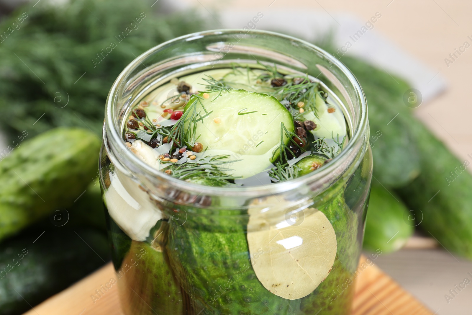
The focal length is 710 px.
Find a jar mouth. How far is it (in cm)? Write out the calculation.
Location: (252, 191)
Endpoints: (105, 121), (367, 130)
Apparent span = sqrt((367 - 105)^2 + (130 - 121)^2) = 262 px
True span: about 7.9 cm
Depth = focal length * true span / apparent span = 710 * 7.9 / 262 = 21.4 cm
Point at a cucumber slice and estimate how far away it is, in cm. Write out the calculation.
Location: (239, 128)
Endpoints: (183, 109), (285, 143)
Apparent span = sqrt((285 - 183)^2 + (143 - 109)^2) = 108 px
True span: about 3.4 cm
Depth = focal length * true span / apparent span = 710 * 3.4 / 108 = 22.4 cm
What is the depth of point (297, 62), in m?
0.266
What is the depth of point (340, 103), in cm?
25.3
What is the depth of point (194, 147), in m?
0.229
